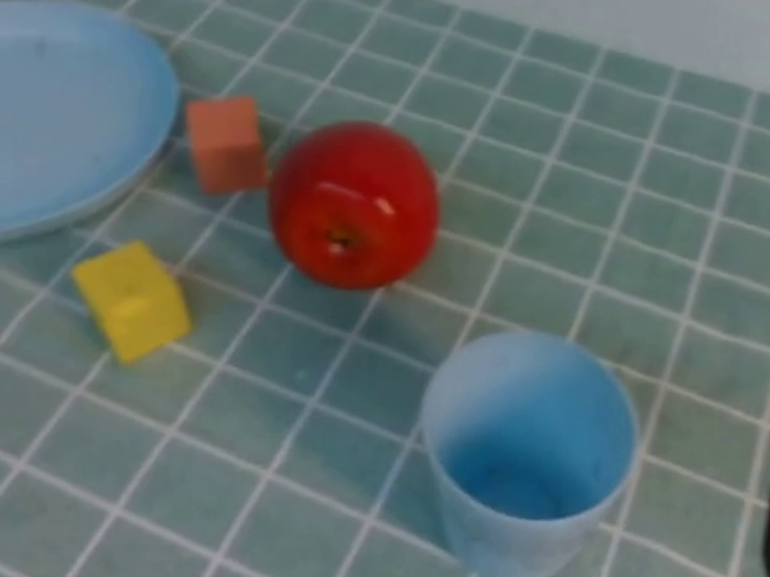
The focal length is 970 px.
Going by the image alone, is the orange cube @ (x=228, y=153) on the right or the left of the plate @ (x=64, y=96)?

right

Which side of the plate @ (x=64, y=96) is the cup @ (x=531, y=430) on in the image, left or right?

right

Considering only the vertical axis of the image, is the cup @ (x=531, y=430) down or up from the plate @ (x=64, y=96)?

down

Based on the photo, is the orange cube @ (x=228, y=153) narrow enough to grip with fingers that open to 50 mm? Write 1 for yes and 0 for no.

1

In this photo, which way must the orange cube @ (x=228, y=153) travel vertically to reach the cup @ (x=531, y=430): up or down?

down

